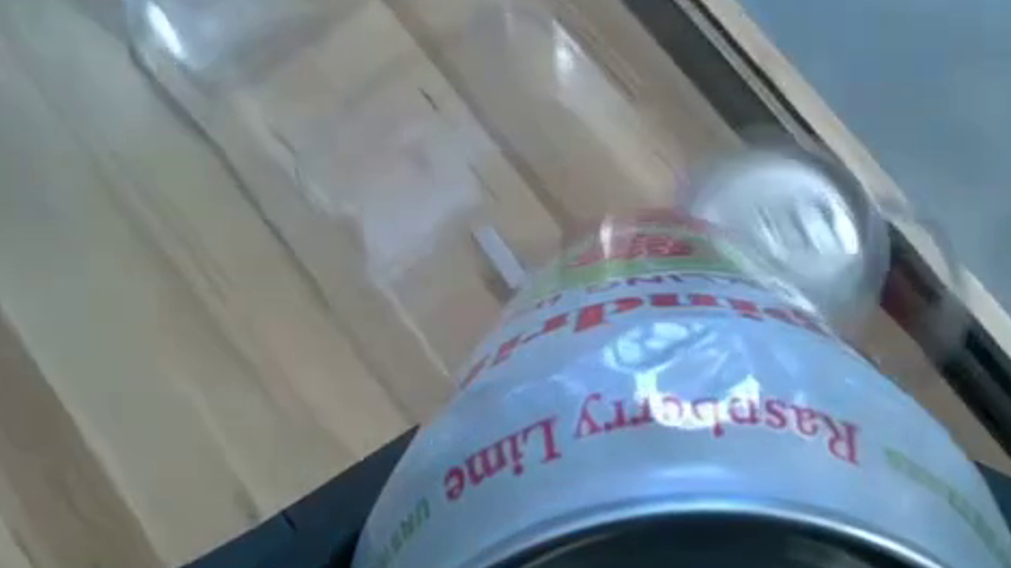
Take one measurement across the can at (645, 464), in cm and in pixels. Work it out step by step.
Physical span ~ 5.6 cm
Edges: (399, 464), (973, 464)
Span in pixels = 973 - 399 = 574 px
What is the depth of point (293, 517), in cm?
7.3
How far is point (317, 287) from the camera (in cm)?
31.8
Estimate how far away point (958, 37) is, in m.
1.298
